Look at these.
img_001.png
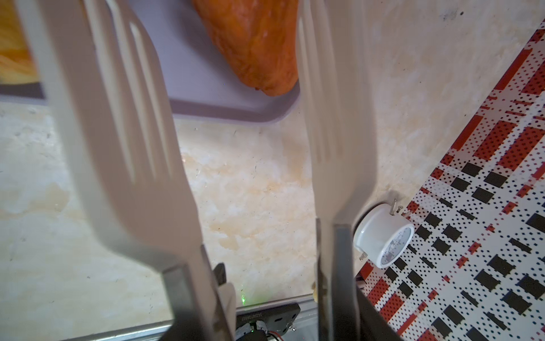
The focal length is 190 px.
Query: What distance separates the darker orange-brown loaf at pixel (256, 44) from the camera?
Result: approximately 3.5 inches
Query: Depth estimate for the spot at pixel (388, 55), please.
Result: approximately 7.1 inches
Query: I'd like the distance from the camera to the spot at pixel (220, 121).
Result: approximately 5.2 inches
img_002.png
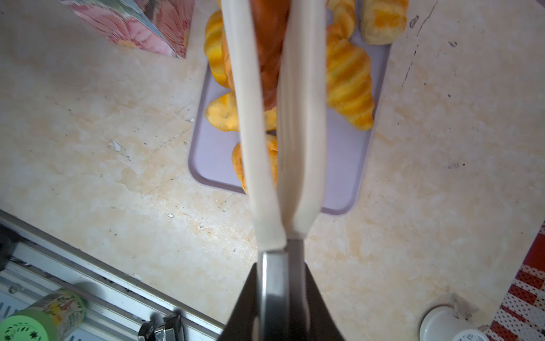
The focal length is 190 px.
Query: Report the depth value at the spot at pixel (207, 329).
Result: approximately 12.0 inches
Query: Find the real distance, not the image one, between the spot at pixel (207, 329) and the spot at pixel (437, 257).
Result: approximately 15.7 inches
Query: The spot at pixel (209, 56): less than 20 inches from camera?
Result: yes
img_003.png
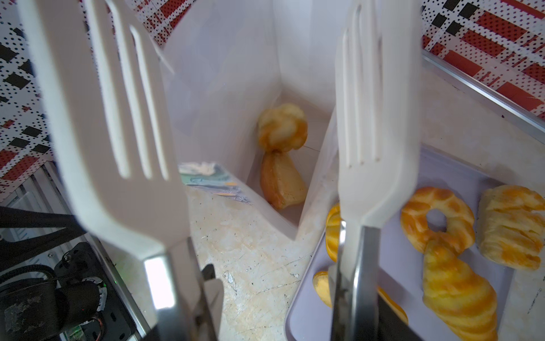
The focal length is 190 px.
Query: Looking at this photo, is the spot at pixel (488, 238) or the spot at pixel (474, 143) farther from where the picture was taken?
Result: the spot at pixel (474, 143)
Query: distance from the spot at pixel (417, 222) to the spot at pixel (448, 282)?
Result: approximately 3.1 inches
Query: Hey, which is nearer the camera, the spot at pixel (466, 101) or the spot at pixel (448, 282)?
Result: the spot at pixel (448, 282)
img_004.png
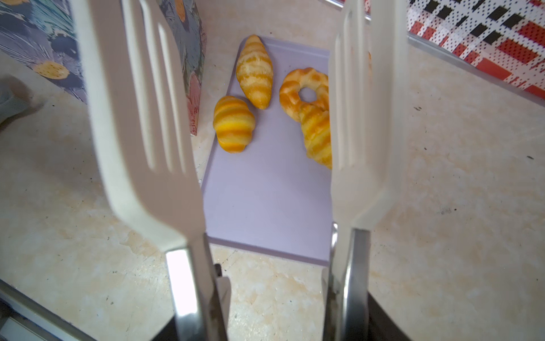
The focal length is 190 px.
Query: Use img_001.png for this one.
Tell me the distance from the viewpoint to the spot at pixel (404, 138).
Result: approximately 10.1 inches
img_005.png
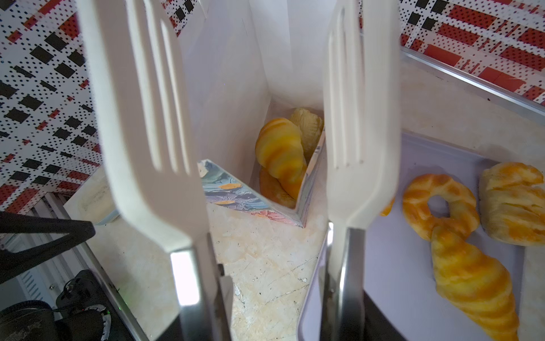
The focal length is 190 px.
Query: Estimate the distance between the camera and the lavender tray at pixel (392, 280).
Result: approximately 11.7 inches
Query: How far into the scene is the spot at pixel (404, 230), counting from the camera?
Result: approximately 12.4 inches
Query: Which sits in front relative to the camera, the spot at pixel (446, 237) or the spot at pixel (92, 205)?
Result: the spot at pixel (446, 237)
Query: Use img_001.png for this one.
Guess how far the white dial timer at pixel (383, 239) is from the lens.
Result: approximately 10.6 inches
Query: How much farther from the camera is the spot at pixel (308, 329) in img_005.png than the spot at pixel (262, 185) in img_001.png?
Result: 4.4 inches
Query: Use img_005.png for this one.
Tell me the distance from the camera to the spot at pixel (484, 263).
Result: approximately 9.6 inches
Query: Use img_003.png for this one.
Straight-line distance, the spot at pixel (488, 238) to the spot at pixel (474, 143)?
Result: approximately 6.3 inches
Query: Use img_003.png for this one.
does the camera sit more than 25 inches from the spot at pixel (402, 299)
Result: no
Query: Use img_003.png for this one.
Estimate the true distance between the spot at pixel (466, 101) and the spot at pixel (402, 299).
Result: approximately 14.2 inches
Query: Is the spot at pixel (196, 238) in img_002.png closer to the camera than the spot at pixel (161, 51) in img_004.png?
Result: no
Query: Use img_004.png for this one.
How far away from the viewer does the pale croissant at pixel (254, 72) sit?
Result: approximately 13.1 inches
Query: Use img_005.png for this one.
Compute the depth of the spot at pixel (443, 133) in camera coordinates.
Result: approximately 14.0 inches
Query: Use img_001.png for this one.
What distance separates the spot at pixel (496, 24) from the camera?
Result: approximately 9.2 inches
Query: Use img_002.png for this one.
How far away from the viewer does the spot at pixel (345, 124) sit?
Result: approximately 11.9 inches
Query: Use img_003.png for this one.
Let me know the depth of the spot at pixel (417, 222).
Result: approximately 11.9 inches
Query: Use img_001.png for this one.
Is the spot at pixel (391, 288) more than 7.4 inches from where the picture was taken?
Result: yes
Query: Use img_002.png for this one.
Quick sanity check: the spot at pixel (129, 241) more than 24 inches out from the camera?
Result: no
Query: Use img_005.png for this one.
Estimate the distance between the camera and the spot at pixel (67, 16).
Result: approximately 13.1 inches
